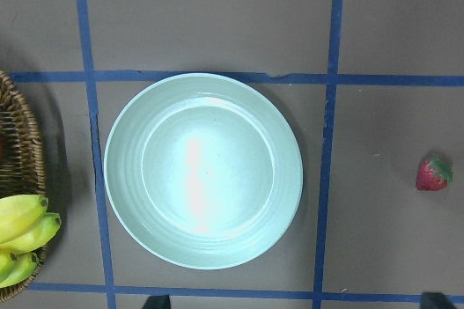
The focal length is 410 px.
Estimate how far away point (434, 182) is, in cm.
39.6
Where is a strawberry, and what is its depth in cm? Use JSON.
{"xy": [435, 174], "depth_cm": 39.4}
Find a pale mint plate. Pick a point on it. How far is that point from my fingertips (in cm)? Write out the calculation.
Where the fingertips would meet: at (294, 301), depth ≈ 15.9 cm
Pale mint plate: at (203, 167), depth ≈ 42.2 cm
Forward = object depth - fingertip depth = 42.2 - 15.9 = 26.3 cm
Right of the fingertips ≈ -7.4 cm
Down from the fingertips ≈ -7.4 cm
Total distance = sqrt(forward^2 + right^2 + down^2) = sqrt(26.3^2 + (-7.4)^2 + (-7.4)^2) = 28.3 cm
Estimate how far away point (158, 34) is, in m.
0.393
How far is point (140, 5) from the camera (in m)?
0.386
